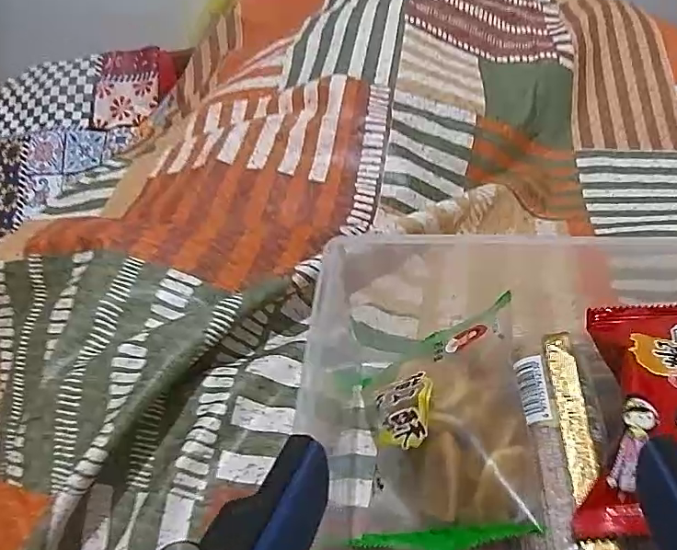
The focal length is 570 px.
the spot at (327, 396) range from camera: 7.3 in
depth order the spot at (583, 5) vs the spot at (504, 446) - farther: the spot at (583, 5)
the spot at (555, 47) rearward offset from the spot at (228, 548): 18.2 in
